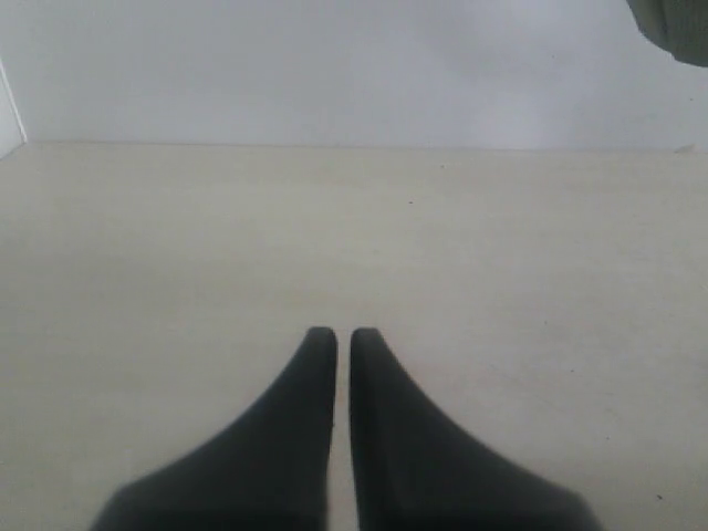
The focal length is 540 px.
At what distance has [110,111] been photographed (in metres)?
0.68

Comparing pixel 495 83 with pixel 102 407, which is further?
pixel 495 83

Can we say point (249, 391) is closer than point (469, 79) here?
Yes

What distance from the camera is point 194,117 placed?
0.68 m

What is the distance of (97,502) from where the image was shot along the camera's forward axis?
29.1 cm

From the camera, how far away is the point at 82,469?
30.7cm

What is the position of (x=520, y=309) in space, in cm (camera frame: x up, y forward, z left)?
(-5.3, 42.2, -13.0)

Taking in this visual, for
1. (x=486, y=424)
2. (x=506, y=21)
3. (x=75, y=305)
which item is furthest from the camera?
(x=506, y=21)

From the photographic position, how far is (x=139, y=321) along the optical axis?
1.359 ft

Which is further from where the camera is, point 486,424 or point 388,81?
point 388,81

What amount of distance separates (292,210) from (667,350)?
0.35 meters

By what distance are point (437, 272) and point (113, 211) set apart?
33.5cm

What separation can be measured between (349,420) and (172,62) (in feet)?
2.05

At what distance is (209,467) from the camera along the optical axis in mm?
63

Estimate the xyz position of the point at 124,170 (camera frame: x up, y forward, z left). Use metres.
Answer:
(0.082, 0.641, 0.266)

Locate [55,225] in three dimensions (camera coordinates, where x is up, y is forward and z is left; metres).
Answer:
(0.015, 0.536, 0.289)

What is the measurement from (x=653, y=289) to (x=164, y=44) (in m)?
0.56

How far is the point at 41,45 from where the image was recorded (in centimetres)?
64.2

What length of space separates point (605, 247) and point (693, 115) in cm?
27.7

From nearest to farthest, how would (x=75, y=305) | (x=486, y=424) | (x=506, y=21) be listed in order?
(x=486, y=424)
(x=75, y=305)
(x=506, y=21)

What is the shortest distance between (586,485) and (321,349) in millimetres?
259

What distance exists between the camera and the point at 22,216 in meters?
0.55

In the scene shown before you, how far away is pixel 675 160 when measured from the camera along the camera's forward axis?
25.90 inches
